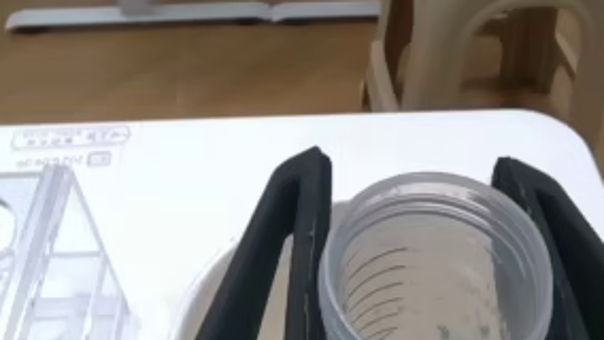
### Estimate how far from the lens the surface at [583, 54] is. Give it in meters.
The camera is 1.03 m from the surface at [583, 54].

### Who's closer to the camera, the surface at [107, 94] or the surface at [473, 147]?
The surface at [473, 147], by the look of it.

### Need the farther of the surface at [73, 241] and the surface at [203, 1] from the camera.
The surface at [203, 1] lies farther out.

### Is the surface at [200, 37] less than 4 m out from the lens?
yep

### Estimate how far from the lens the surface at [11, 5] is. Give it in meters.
Roughly 1.70 m from the viewpoint.

